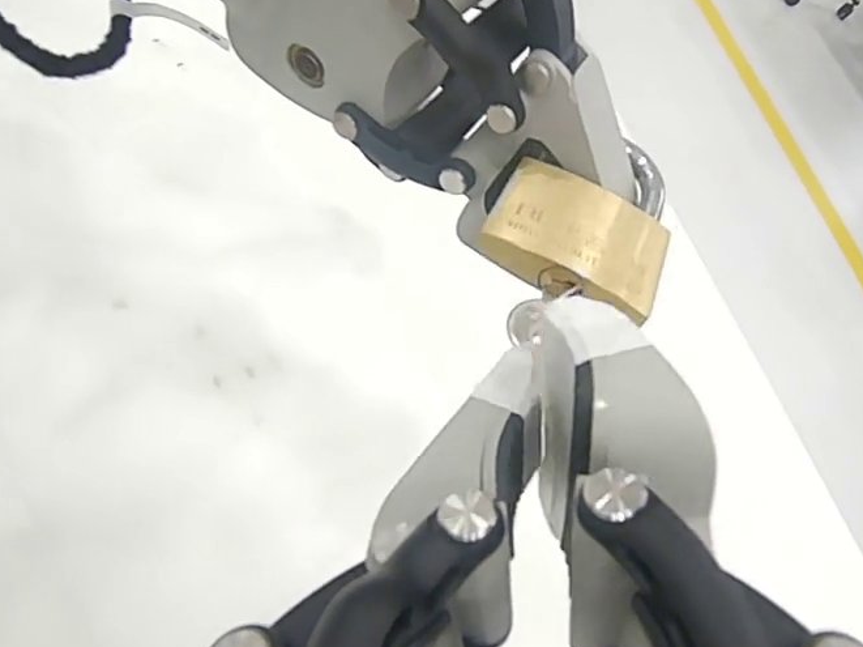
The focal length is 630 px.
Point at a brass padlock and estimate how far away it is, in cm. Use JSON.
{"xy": [576, 239], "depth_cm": 17.5}
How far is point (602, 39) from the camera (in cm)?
189.9
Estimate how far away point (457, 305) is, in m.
0.41
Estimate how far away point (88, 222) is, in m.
0.33
